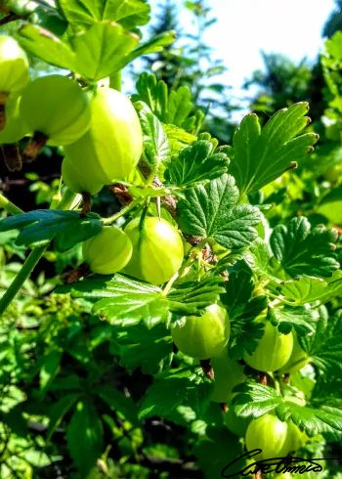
Between the brown dried sepal at (34, 147) and the berry stem at (121, 212), the greater distance from the camera belongs to the berry stem.
The distance of the berry stem at (121, 212) from the lobed leaf at (269, 147) is about 6 cm.
The depth of the lobed leaf at (269, 147) exceeds that of the gooseberry at (109, 137) by 6 cm.
Comparing how far the spot at (112, 241) and the spot at (240, 342) are from the camera, the farther is the spot at (240, 342).
